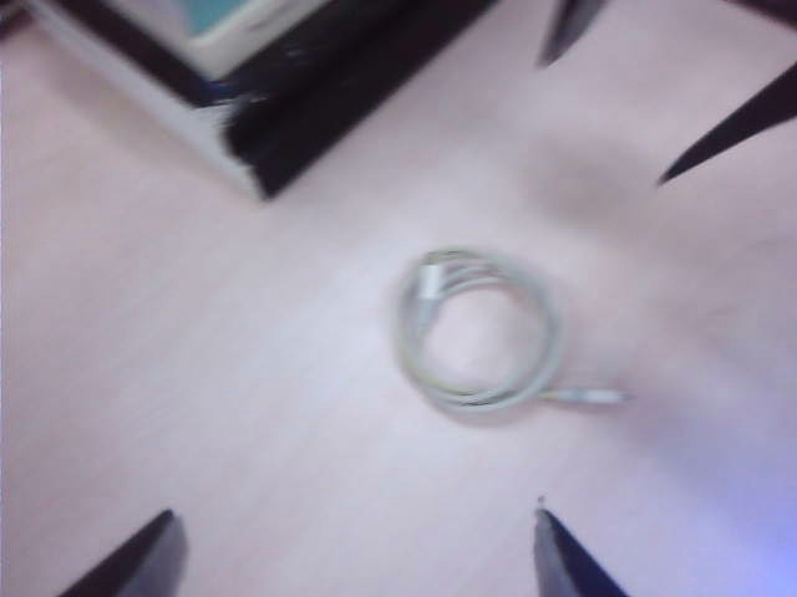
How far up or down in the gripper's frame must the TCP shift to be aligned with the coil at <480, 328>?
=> Down: 6.2 centimeters.
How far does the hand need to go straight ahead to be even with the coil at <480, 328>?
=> 16.3 centimeters.
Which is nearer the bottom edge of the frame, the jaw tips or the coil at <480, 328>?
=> The jaw tips.
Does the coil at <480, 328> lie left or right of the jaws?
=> Right.
